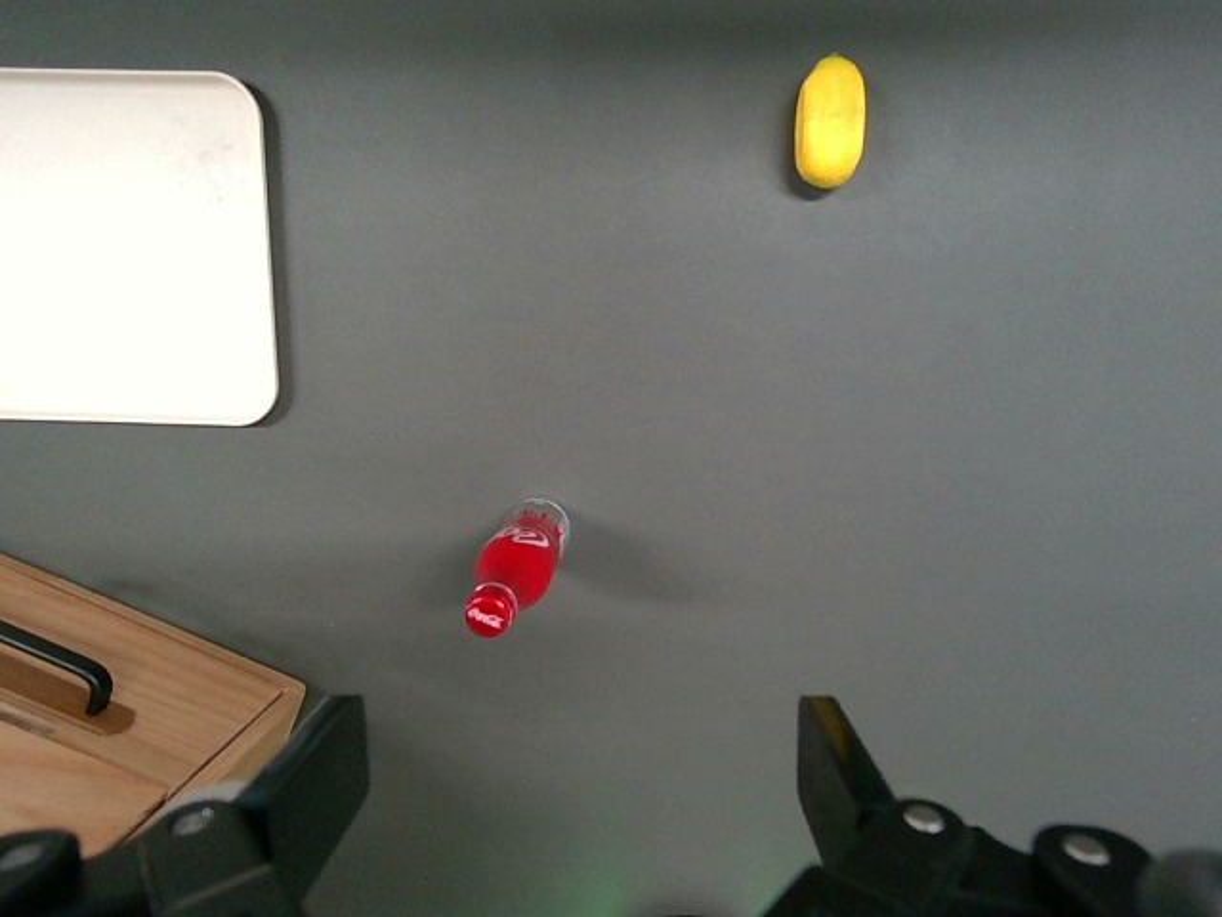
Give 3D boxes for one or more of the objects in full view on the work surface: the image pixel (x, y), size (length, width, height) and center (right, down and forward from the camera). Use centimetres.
1. red coca-cola bottle: [518, 564], [4.6, 4.2, 19.0], [-6.0, 6.5, 52.4] cm

